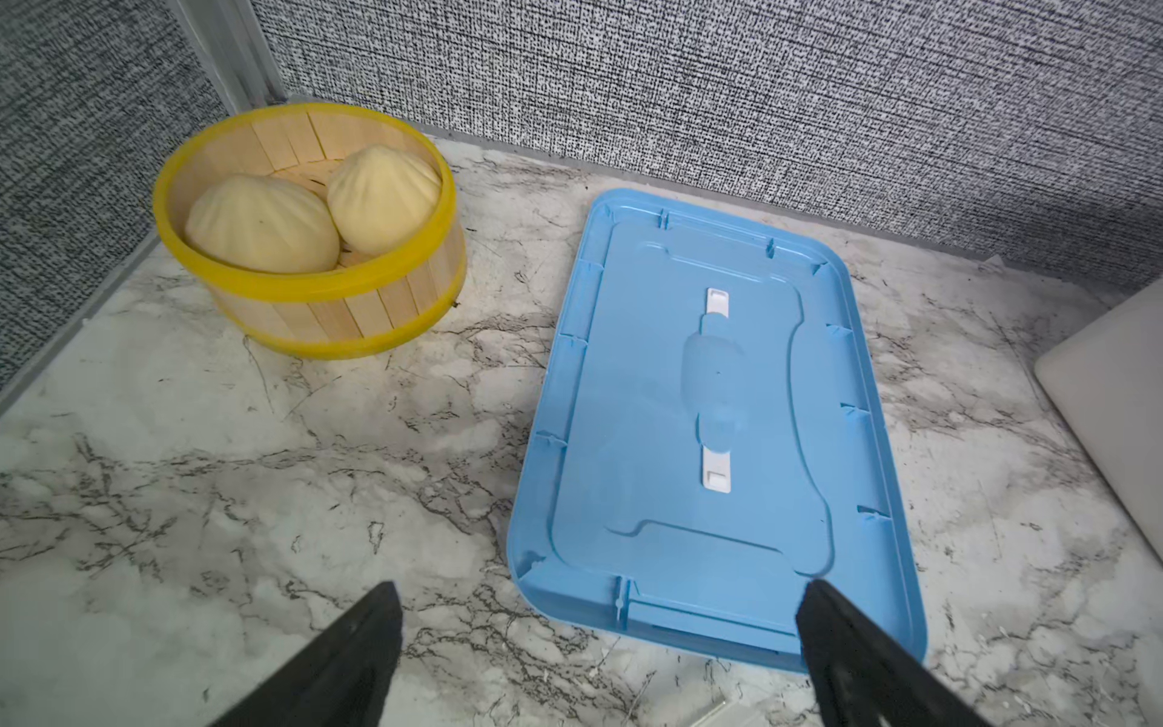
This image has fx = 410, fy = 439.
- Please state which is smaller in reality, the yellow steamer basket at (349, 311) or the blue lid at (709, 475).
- The yellow steamer basket
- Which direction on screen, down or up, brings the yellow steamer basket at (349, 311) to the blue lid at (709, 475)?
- Down
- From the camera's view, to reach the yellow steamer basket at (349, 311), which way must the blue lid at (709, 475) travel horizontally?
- Left
